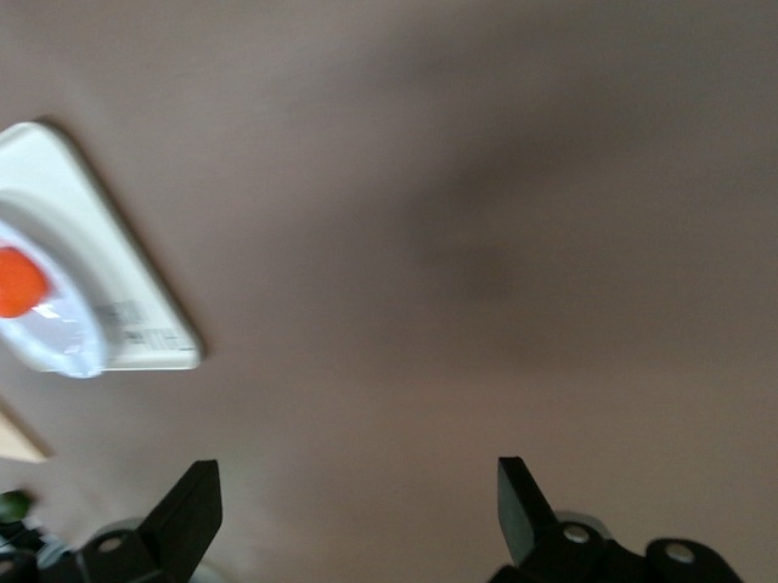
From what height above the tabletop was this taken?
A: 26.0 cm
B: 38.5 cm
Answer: A
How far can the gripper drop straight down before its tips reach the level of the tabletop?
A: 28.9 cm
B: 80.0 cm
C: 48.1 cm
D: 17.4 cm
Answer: D
